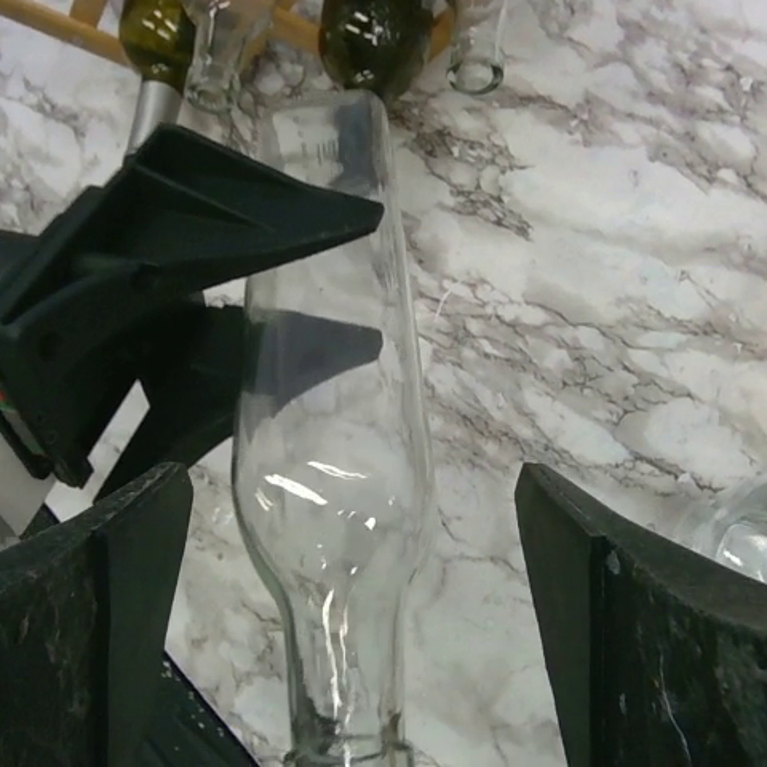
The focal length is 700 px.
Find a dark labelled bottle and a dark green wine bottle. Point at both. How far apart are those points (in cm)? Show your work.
Dark labelled bottle: pixel (139, 35), depth ≈ 47.9 cm
Dark green wine bottle: pixel (379, 32), depth ≈ 43.6 cm
Gap in the image plane ≈ 16.8 cm
Depth gap = 47.9 − 43.6 = 4.3 cm
Distance = √(gap in the image plane² + depth gap²) = √(16.8² + 4.3²) = 17.3 cm
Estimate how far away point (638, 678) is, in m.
0.081
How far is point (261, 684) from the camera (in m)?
0.446
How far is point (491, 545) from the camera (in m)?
0.438
